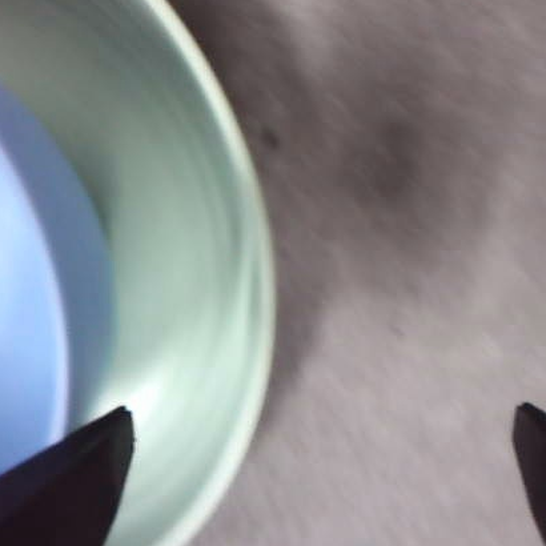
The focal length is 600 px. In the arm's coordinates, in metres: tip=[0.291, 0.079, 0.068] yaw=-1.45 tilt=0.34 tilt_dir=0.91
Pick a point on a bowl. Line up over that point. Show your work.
Bowl: pixel (81, 39)
Spot straight below the gripper: (364, 366)
Offset right in the image: about -0.079 m
Offset up in the image: about 0.088 m
Image right, in the arm's axes = (cos(yaw), sin(yaw)) = (cos(-1.45), sin(-1.45)) = (0.121, -0.993)
Image up, in the arm's axes = (-sin(yaw), cos(yaw)) = (0.993, 0.121)
Move = offset right * image right + offset up * image up = -0.079 * (0.121, -0.993) + 0.088 * (0.993, 0.121) = (0.078, 0.089) m
Goal = tip + move = (0.291, 0.079) + (0.078, 0.089) = (0.369, 0.168) m
Length of the move = sqrt(0.078^2 + 0.089^2) = 0.118 m
Lined up to begin with (within 0.02 m)? 0.118 >= 0.02, so no
